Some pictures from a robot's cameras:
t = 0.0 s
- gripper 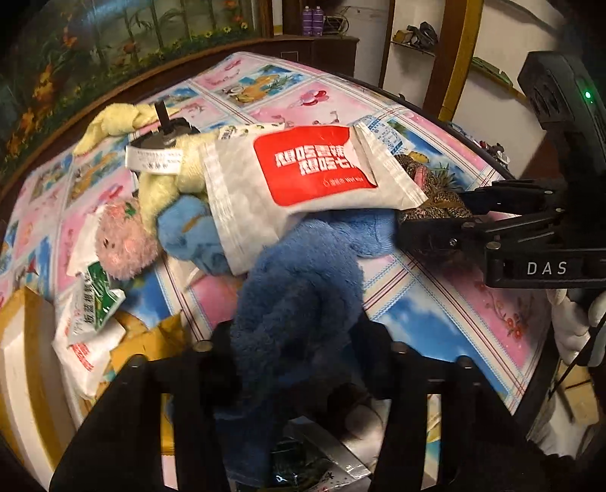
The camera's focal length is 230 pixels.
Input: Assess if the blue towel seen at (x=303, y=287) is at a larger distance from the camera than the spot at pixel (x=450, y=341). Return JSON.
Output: {"result": false}
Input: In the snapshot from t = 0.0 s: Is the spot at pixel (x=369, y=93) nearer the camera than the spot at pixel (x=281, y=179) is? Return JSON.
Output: {"result": false}
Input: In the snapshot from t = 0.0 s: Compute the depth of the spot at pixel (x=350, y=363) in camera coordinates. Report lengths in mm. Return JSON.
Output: {"result_mm": 120}
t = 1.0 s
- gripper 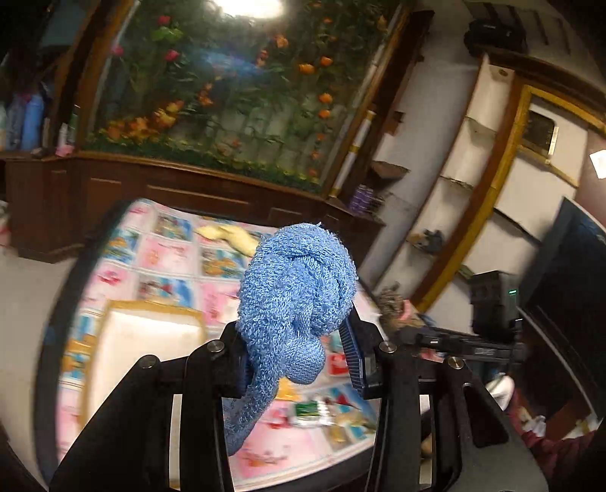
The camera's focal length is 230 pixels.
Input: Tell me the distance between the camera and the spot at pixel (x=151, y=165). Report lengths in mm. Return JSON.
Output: {"result_mm": 1094}
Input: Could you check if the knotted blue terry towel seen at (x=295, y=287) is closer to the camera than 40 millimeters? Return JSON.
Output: {"result": false}
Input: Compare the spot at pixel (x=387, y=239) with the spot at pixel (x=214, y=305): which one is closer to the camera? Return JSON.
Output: {"result": "spot at pixel (x=214, y=305)"}
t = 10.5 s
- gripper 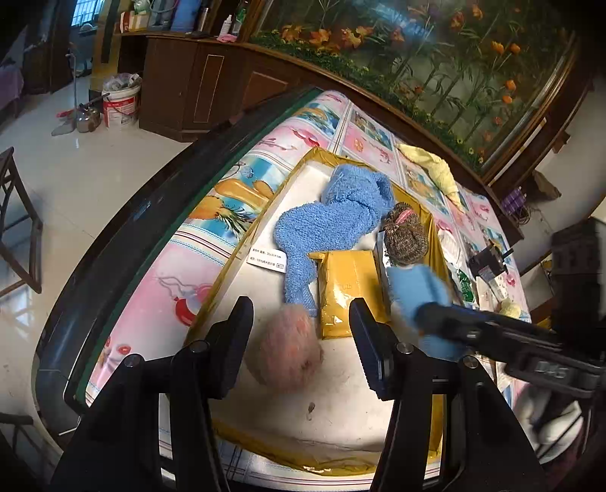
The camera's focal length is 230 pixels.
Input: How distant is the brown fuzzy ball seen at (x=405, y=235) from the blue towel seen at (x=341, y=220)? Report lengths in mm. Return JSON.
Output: {"result_mm": 89}
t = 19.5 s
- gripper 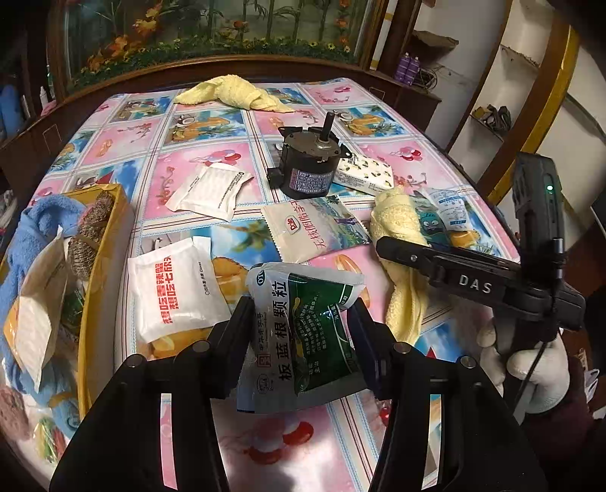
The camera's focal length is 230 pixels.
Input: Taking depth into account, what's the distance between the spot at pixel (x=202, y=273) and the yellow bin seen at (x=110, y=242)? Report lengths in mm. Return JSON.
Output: {"result_mm": 81}
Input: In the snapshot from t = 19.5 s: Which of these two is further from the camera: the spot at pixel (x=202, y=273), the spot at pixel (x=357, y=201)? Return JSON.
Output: {"result": "spot at pixel (x=357, y=201)"}
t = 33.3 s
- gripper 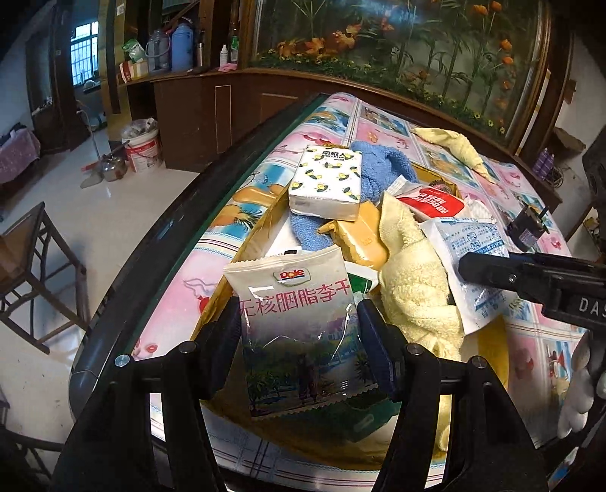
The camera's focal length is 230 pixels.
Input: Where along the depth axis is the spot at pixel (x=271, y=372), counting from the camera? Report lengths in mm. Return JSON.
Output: {"result_mm": 95}
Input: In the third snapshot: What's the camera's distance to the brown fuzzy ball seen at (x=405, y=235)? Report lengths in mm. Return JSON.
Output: {"result_mm": 238}
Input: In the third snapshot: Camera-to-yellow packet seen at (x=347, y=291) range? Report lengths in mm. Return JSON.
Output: {"result_mm": 175}
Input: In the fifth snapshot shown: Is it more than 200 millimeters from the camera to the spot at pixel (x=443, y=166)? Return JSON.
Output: {"result": true}
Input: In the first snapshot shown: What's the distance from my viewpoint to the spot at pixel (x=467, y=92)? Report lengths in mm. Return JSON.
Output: {"result_mm": 748}
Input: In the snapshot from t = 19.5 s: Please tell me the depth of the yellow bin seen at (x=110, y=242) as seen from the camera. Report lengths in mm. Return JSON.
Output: {"result_mm": 136}
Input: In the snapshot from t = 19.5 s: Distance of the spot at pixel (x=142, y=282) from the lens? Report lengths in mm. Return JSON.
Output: {"result_mm": 150}
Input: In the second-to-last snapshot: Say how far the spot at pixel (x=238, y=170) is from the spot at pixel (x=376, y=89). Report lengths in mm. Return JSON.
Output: {"result_mm": 1399}
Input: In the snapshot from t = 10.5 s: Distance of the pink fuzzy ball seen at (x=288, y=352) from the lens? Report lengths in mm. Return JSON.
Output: {"result_mm": 123}
